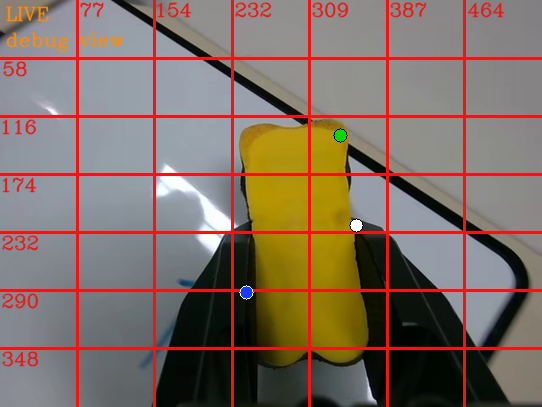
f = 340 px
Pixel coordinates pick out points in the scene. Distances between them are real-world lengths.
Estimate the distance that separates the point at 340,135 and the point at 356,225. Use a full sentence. Between the point at 340,135 and the point at 356,225, the distance is 2.8 cm.
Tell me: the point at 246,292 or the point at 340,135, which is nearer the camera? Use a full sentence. Of the point at 246,292 and the point at 340,135, nearest the camera position is the point at 246,292.
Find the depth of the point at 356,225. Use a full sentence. The distance between the lens and the point at 356,225 is 9.1 cm.
